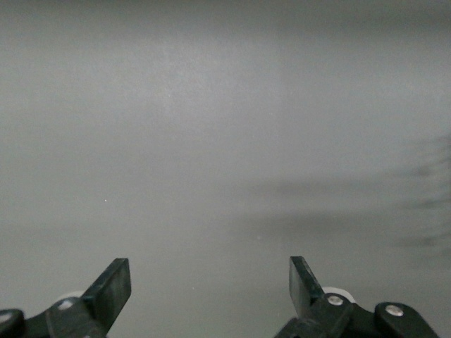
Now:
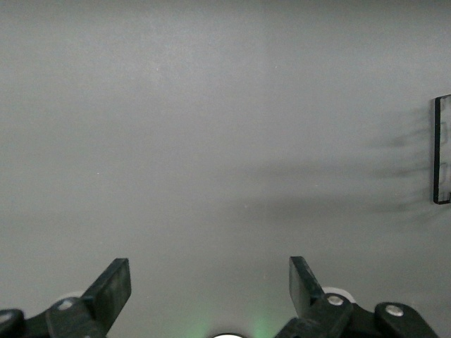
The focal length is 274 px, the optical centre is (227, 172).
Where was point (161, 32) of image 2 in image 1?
[174, 58]
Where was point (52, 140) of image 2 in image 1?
[61, 166]
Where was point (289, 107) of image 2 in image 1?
[306, 134]
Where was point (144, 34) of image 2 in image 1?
[156, 61]
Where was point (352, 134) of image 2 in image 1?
[373, 163]
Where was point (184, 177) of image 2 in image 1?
[195, 206]
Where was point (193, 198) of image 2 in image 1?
[203, 227]
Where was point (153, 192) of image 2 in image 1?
[162, 221]
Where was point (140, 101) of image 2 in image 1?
[151, 127]
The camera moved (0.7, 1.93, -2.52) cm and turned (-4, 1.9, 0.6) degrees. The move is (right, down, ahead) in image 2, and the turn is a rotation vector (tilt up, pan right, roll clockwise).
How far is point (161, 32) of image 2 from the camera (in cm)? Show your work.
Match in image 1: (174, 58)
Lens distortion: small
Corrected for the turn = (174, 58) rotated by (4, -1.9, -0.6) degrees = (161, 35)
Disparity in y = 35 − 32 = 3 px, too small to triangulate
Depth ≈ 51.0 cm
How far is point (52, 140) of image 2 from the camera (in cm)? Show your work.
Match in image 1: (61, 166)
Lens distortion: small
Corrected for the turn = (61, 166) rotated by (4, -1.9, -0.6) degrees = (47, 148)
Disparity in y = 148 − 140 = 8 px, too small to triangulate
Depth ≈ 56.7 cm
